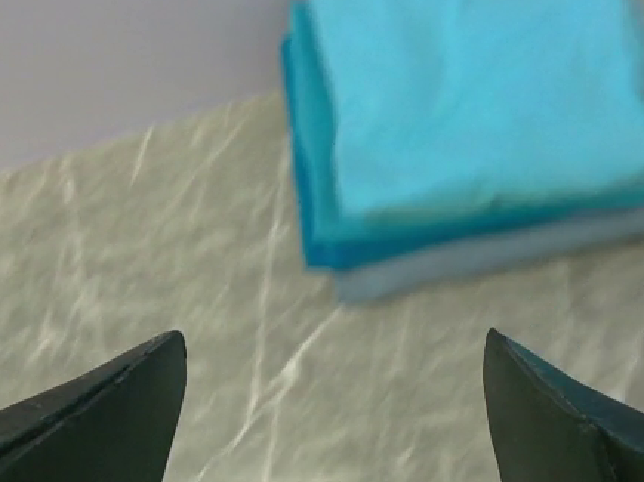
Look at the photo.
For this image, determine the depth of the stacked t-shirts @ (481, 87).
a) 62.1cm
b) 38.3cm
c) 100.7cm
d) 23.6cm
b
Is the surface at (403, 447) or the surface at (91, 145) the nearer one?
a) the surface at (91, 145)
b) the surface at (403, 447)
b
How far do you reckon the stacked t-shirts @ (481, 87) is from the surface at (86, 308)?
a) 321.5cm
b) 75.0cm
c) 155.3cm
d) 36.2cm
d
What's the distance to the surface at (62, 225) from the camera position?
a) 242.1cm
b) 115.3cm
c) 54.9cm
c
Estimate the distance from the camera to the surface at (46, 262).
a) 81.5cm
b) 53.4cm
b
Estimate depth: the surface at (86, 308).
a) 104.3cm
b) 50.0cm
b
